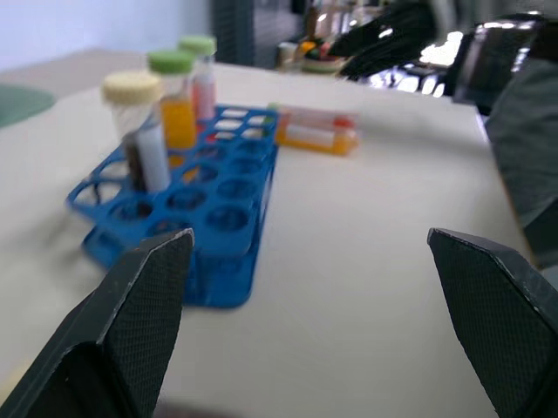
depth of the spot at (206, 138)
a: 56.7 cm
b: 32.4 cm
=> b
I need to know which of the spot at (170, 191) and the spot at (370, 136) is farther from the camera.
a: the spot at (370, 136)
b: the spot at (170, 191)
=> a
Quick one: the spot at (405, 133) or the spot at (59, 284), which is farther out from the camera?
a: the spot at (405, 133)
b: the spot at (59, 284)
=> a
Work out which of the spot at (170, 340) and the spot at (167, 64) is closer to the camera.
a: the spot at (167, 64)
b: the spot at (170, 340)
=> b
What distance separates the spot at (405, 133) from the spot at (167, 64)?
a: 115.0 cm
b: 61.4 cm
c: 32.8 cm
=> c
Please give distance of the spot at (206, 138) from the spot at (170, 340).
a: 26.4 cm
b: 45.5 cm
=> a
